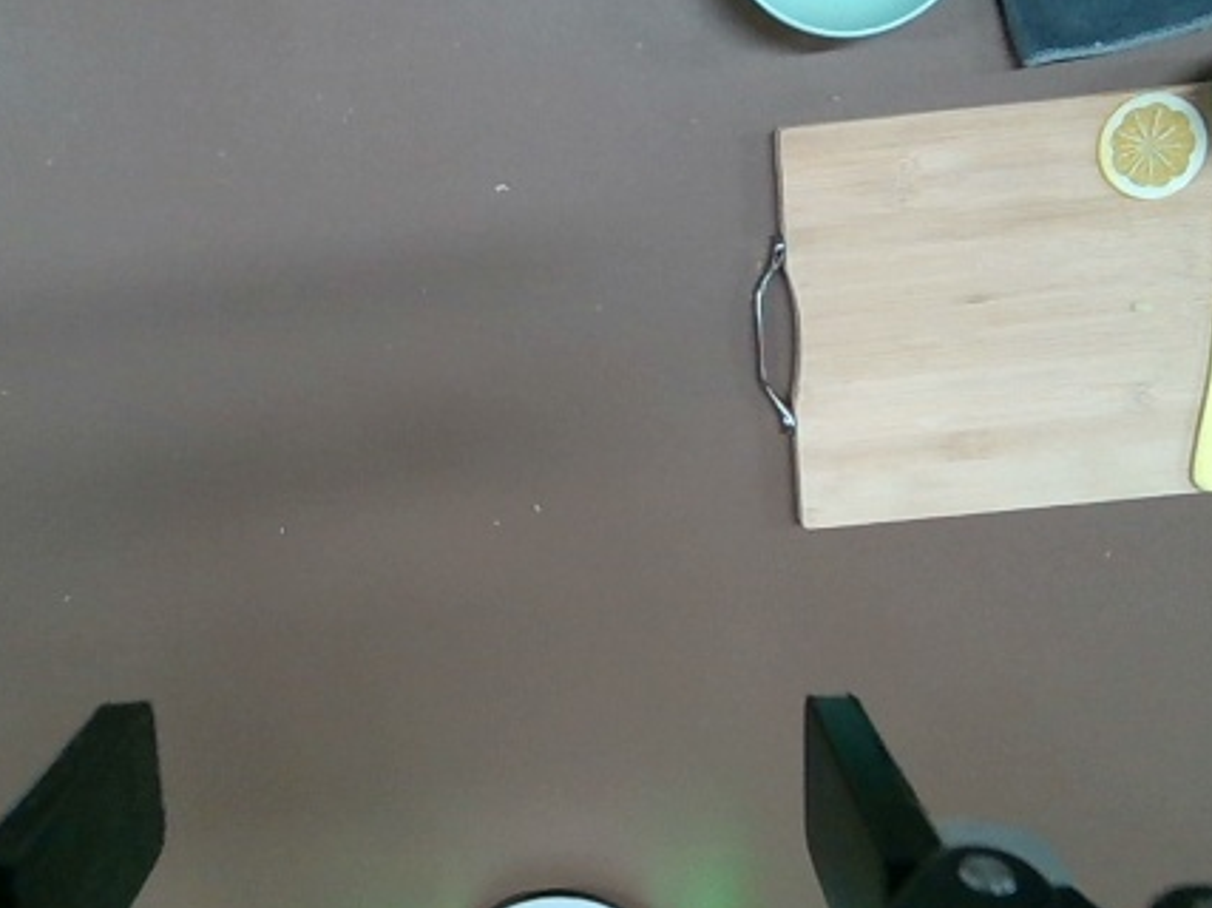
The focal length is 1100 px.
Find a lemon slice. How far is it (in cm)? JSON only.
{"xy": [1153, 140], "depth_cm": 60.2}
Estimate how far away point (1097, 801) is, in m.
0.70
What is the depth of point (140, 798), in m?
0.14
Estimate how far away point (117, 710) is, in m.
0.14
